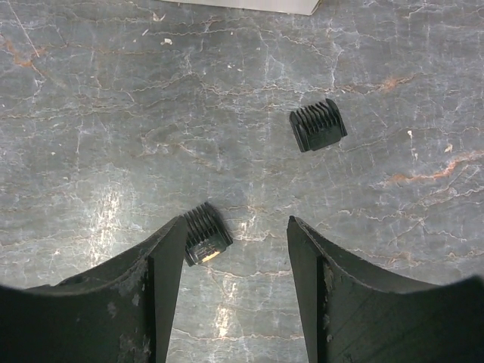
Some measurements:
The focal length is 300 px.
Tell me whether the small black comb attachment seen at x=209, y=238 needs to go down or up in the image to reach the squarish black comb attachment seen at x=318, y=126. up
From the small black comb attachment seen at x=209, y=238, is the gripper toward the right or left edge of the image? right
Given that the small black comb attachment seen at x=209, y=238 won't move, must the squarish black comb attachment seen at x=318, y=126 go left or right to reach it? left
